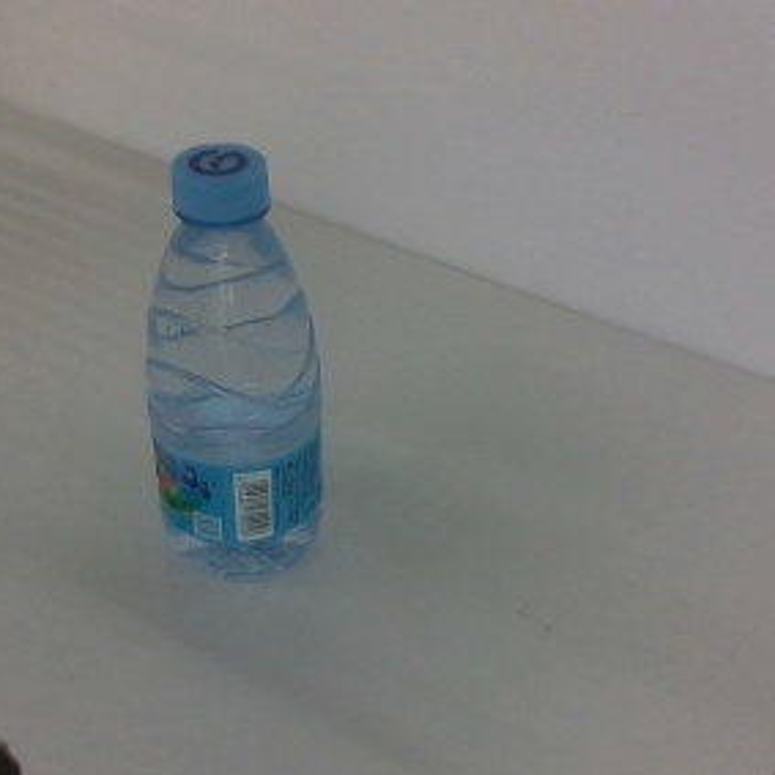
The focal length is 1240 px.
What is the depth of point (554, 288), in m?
0.650
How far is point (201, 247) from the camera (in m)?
0.395
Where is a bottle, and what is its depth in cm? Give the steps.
Position in the image: (231, 324)
Opposite edges: (148, 362), (315, 358)
Size in the image = sqrt((315 - 148)^2 + (362 - 358)^2) = 167 px
Real size ≈ 5.7 cm
Distance = focal length * real size / size in the image = 1240 * 5.7 / 167 = 42.3 cm
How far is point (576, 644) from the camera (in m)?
0.476
